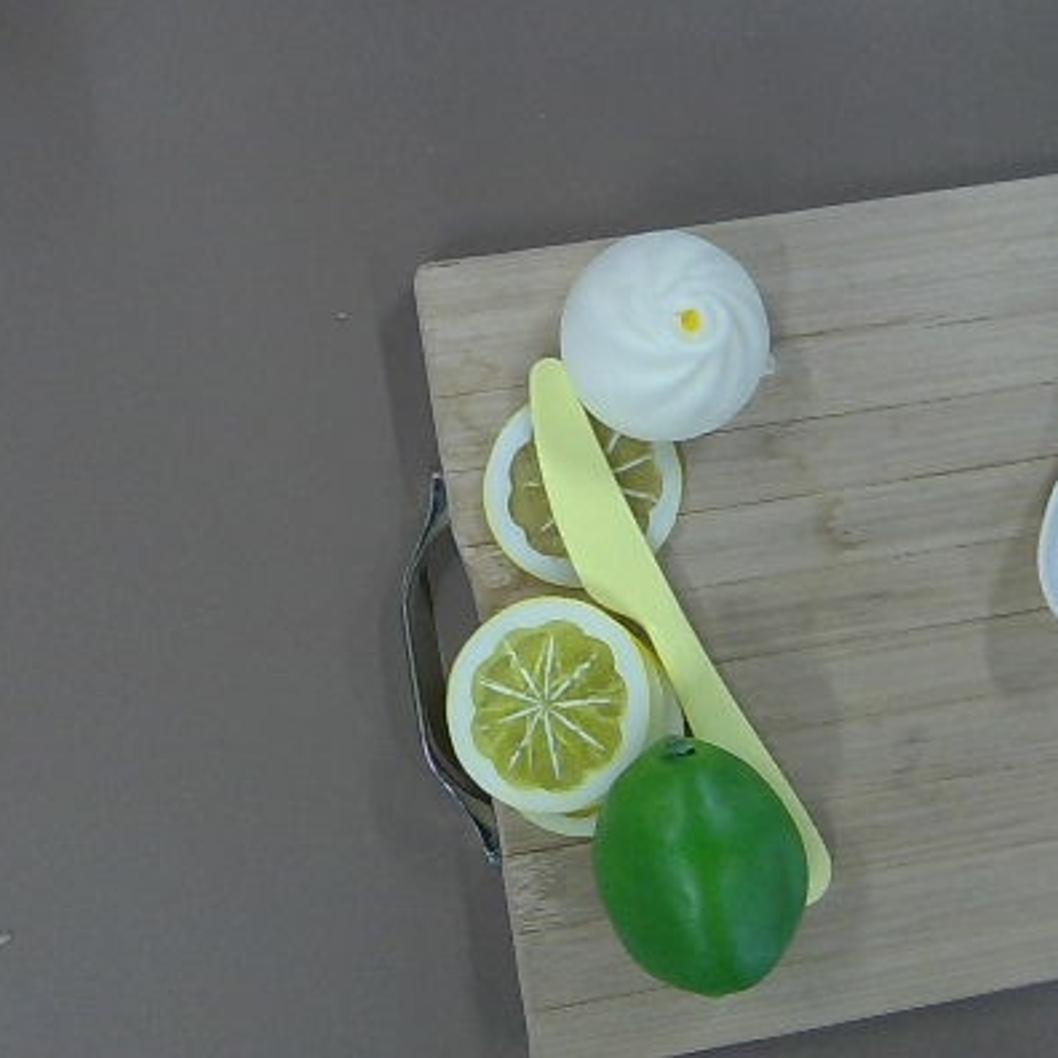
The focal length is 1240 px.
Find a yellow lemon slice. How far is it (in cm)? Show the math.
Pixel: (549, 690)
Opposite edges: (474, 778), (623, 629)
Apparent size = √((623 − 474)² + (778 − 629)²) = 211 px
Actual size ≈ 5.8 cm
Depth = focal length × actual size / apparent size = 1240 × 5.8 / 211 = 34.1 cm
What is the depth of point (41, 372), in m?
0.370
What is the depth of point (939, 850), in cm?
36.5
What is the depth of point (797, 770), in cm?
36.3
